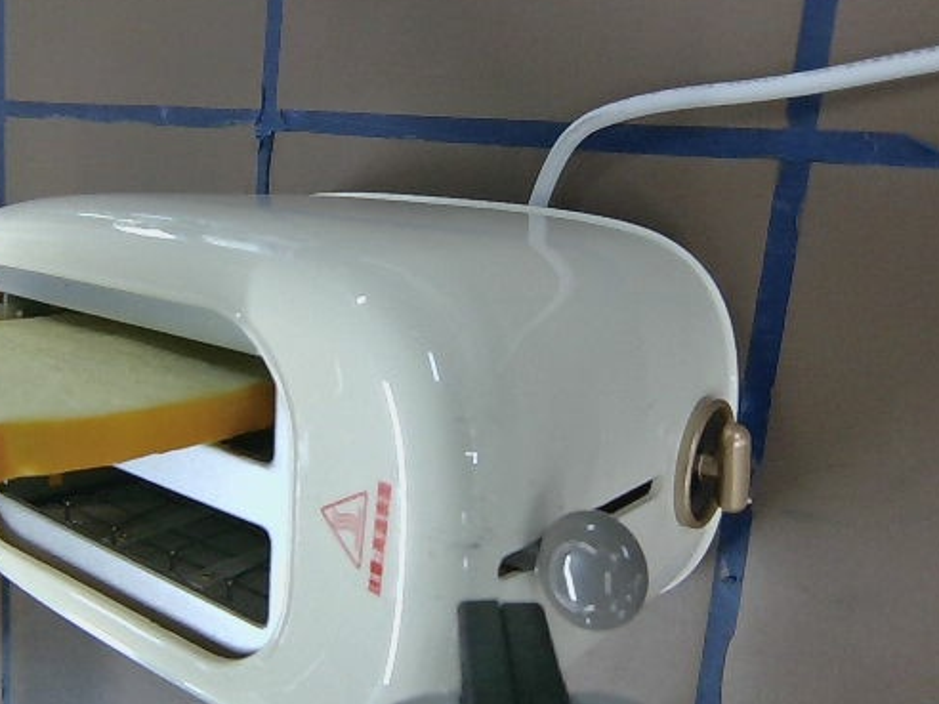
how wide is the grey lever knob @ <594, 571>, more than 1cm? yep
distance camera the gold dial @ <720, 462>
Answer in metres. 0.258m
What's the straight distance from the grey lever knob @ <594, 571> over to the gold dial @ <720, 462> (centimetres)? 9.7cm
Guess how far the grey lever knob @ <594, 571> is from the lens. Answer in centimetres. 17.6cm
